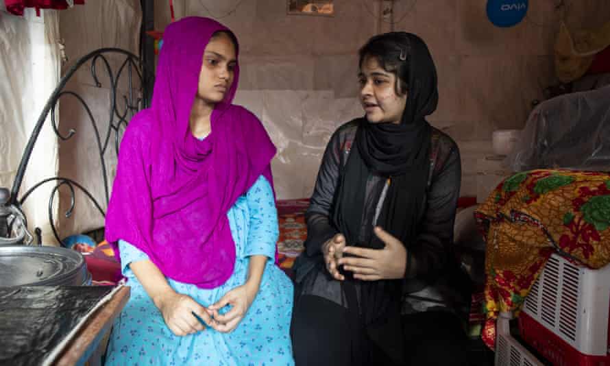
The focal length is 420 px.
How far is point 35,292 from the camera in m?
0.62

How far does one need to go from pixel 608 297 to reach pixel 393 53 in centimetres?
93

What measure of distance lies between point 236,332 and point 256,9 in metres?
3.41

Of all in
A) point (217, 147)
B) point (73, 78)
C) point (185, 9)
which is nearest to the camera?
point (217, 147)

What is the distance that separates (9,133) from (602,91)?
2.44m

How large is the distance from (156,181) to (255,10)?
3.08 metres

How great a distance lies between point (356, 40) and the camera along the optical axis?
13.0ft

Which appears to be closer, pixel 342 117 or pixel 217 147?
pixel 217 147

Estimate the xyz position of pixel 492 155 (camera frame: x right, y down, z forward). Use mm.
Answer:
(1614, -233, 3605)

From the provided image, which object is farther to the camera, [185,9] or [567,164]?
[185,9]

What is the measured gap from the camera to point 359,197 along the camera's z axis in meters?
1.42

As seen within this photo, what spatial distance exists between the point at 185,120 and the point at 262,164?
29cm

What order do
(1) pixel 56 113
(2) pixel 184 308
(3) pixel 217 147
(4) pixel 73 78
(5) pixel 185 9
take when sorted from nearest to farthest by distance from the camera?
(2) pixel 184 308
(3) pixel 217 147
(1) pixel 56 113
(4) pixel 73 78
(5) pixel 185 9

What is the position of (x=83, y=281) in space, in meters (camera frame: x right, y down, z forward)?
(-0.62, 0.28, 1.17)

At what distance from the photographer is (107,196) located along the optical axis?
93.5 inches

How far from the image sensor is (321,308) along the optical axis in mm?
1297

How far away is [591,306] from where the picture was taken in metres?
1.12

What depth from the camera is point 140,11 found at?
121 inches

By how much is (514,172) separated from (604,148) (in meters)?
0.52

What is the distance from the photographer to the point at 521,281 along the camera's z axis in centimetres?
139

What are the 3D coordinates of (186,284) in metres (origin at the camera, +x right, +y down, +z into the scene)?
(-0.35, 0.30, 1.23)

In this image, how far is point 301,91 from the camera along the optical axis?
157 inches
